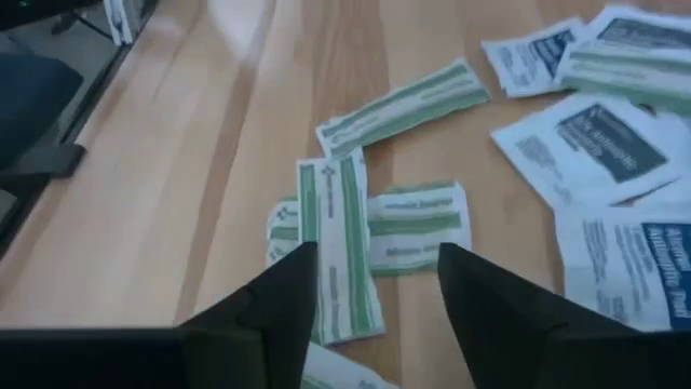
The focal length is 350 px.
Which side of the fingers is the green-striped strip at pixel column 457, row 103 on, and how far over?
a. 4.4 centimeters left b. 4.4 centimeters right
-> b. 4.4 centimeters right
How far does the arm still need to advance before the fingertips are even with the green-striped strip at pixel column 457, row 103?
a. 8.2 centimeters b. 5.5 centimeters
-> a. 8.2 centimeters
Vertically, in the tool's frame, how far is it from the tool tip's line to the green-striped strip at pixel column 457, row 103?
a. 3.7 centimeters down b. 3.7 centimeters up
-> b. 3.7 centimeters up
